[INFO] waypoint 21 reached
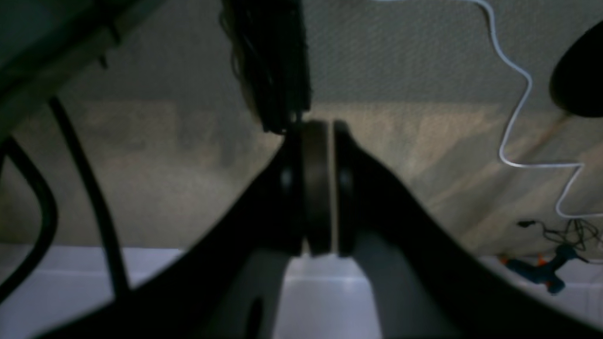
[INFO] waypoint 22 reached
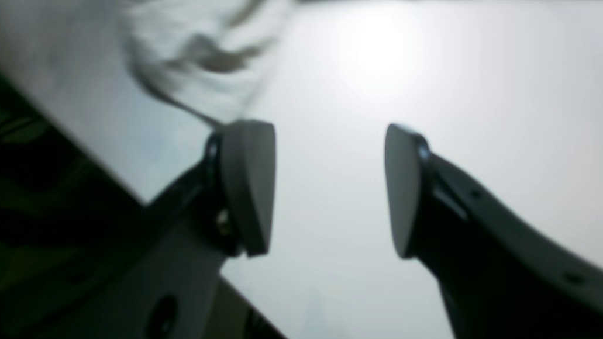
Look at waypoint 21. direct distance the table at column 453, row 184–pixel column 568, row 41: 38.1 cm
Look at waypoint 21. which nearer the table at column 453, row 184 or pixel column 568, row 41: Pixel column 568, row 41
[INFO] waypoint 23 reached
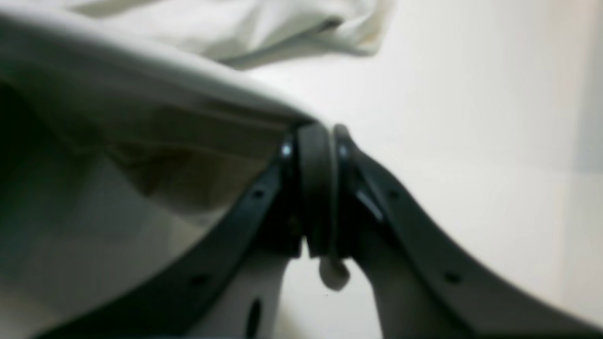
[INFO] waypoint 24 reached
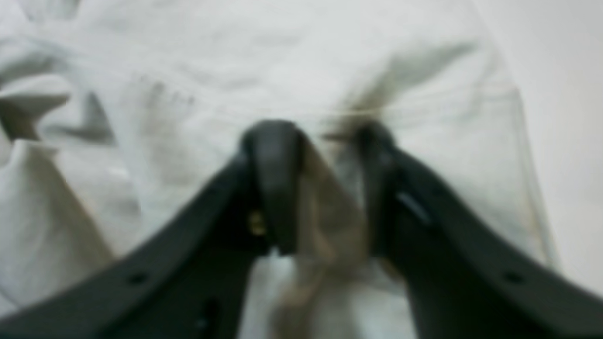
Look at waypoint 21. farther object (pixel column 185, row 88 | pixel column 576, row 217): Pixel column 576, row 217
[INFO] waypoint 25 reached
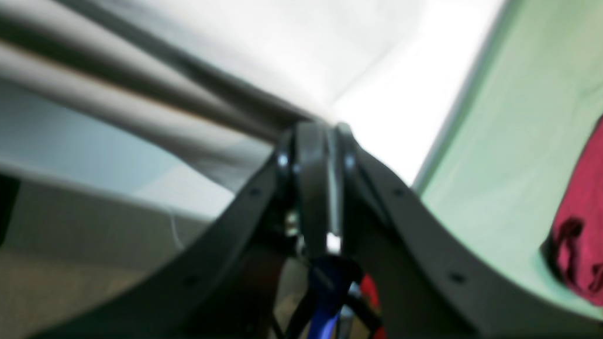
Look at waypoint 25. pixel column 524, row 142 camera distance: 27.7 cm
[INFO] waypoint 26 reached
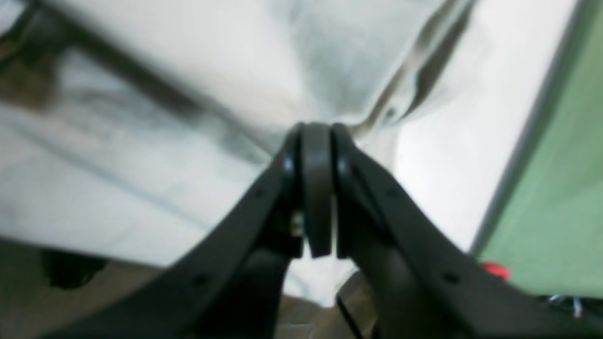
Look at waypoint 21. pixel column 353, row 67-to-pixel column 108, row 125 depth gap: 14.8 cm
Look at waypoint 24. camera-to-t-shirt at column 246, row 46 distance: 12.4 cm
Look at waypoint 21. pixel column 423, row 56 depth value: 55.6 cm
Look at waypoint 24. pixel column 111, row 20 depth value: 13.6 cm
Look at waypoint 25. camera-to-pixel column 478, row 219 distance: 28.1 cm
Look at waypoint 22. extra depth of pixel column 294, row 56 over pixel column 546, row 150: 4.7 cm
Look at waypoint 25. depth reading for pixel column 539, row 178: 30.2 cm
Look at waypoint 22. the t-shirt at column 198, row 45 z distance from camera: 26.4 cm
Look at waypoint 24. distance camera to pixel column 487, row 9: 11.2 cm
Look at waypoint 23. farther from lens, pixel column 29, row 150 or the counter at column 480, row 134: The counter at column 480, row 134
